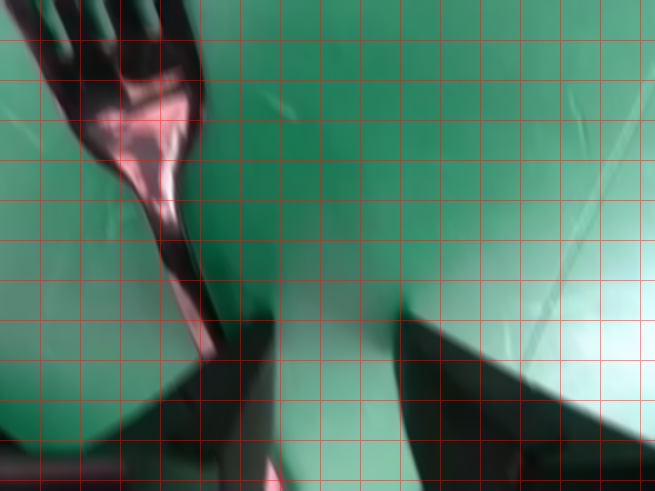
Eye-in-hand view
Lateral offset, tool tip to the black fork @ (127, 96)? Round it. 4 centimeters left.
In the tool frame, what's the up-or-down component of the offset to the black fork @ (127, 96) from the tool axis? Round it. 5 centimeters up.
